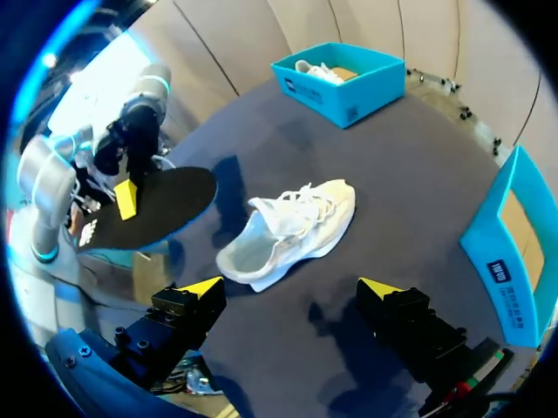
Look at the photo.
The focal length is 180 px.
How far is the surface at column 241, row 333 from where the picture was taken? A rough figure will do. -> Maybe 0.33 m.
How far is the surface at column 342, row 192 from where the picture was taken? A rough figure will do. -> Maybe 0.32 m.
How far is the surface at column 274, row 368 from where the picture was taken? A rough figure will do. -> Maybe 0.28 m.
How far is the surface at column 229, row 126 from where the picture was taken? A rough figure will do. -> Maybe 0.64 m.
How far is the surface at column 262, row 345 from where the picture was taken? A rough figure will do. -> Maybe 0.31 m.
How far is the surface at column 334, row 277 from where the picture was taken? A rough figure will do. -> Maybe 0.33 m.
